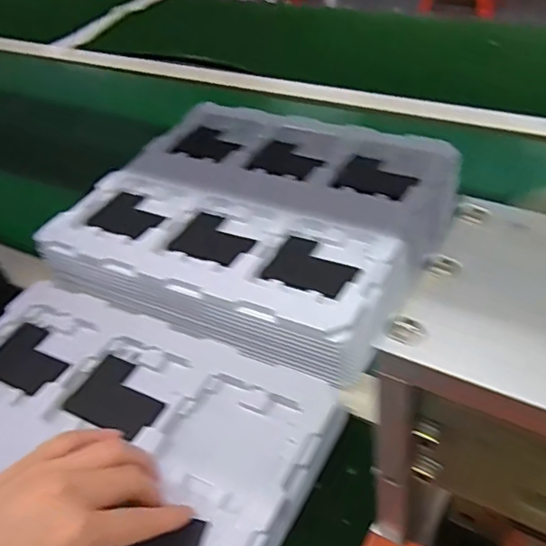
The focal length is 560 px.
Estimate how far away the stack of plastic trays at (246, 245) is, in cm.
54.2
